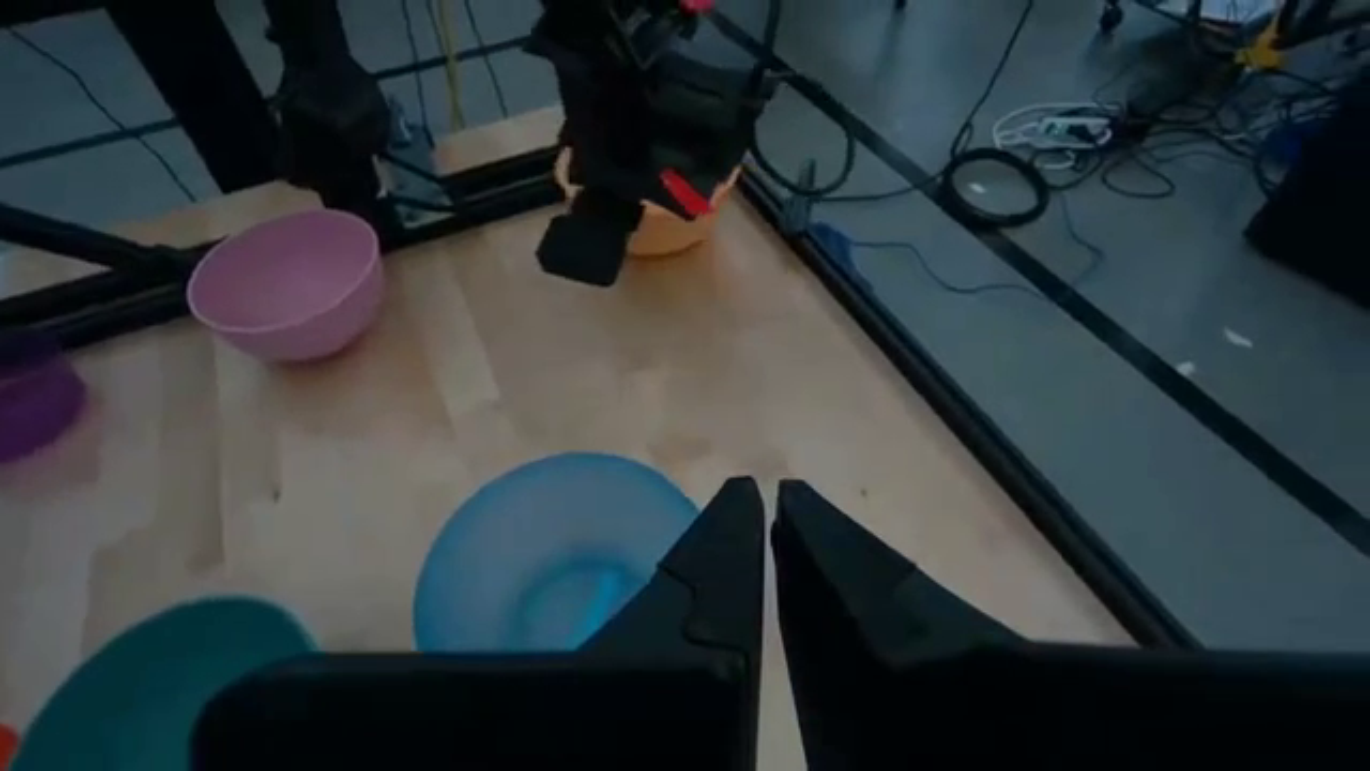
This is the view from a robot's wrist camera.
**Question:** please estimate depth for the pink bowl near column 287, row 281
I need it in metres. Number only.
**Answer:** 0.617

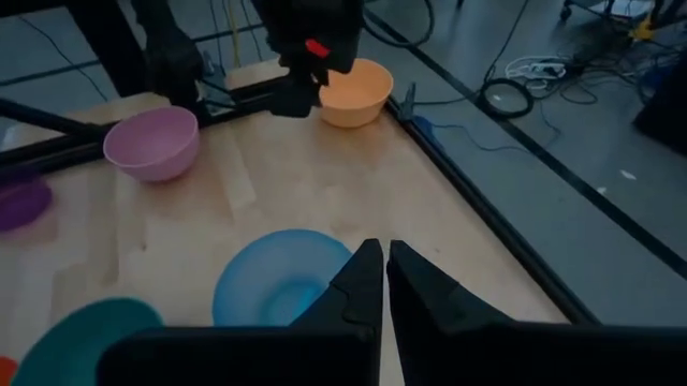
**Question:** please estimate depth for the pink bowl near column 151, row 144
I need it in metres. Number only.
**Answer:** 0.623

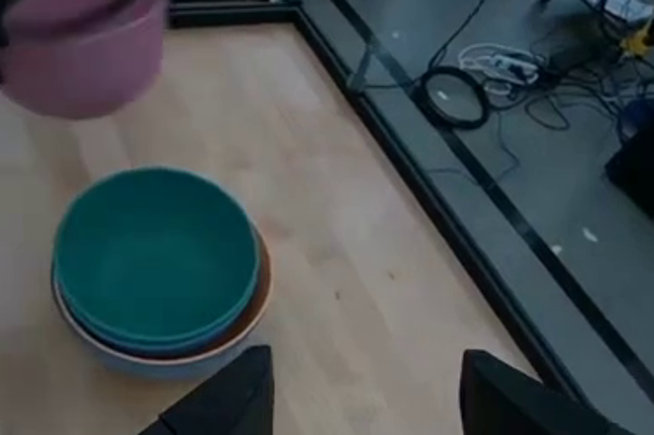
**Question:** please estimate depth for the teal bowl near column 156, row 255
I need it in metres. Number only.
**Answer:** 0.470

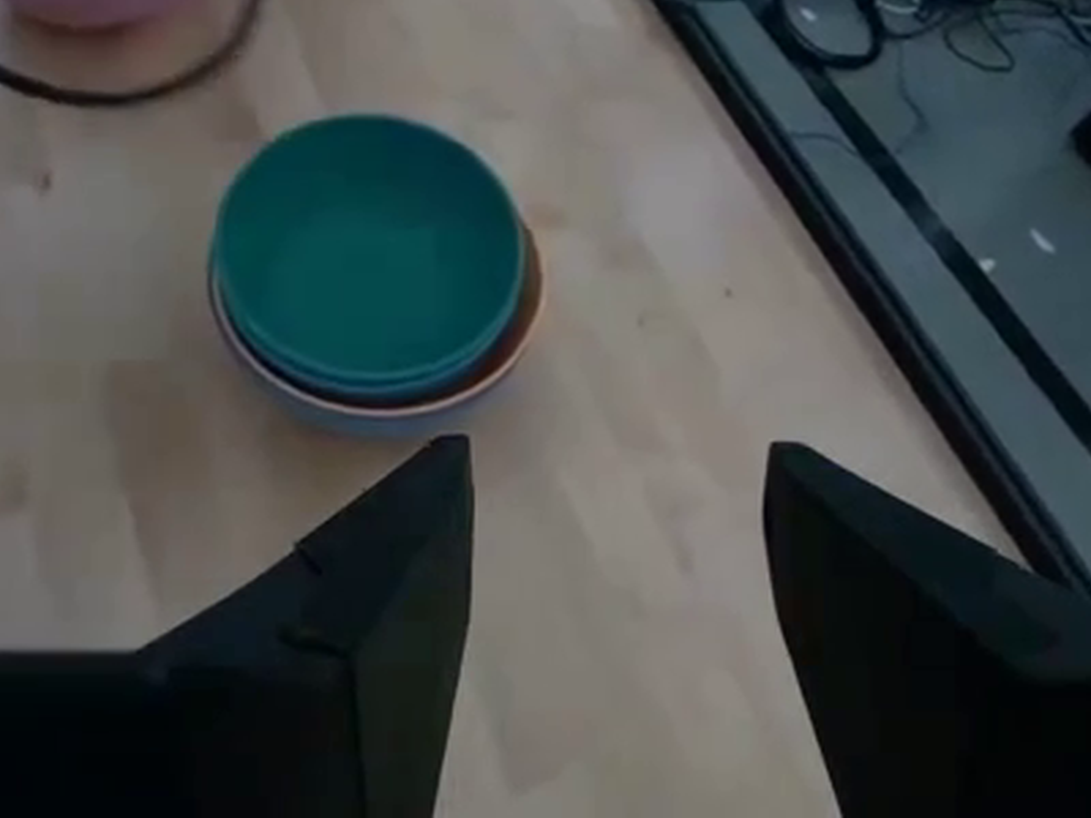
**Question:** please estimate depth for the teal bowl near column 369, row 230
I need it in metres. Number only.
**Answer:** 0.482

